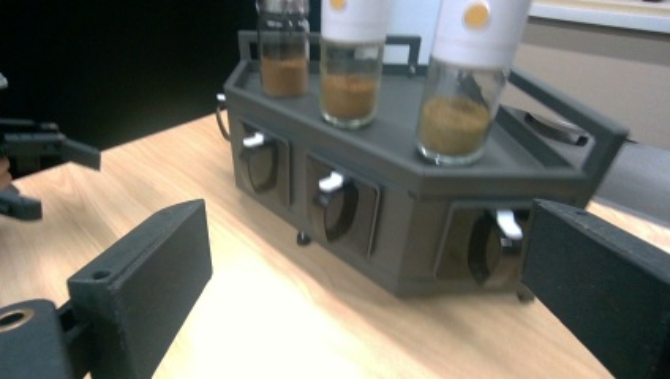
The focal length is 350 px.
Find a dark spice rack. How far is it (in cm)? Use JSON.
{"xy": [405, 221], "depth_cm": 26.1}
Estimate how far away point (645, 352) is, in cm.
6.2
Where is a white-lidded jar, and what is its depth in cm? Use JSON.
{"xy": [354, 19], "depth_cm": 29.5}
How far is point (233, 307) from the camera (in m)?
0.31
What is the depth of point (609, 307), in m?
0.07
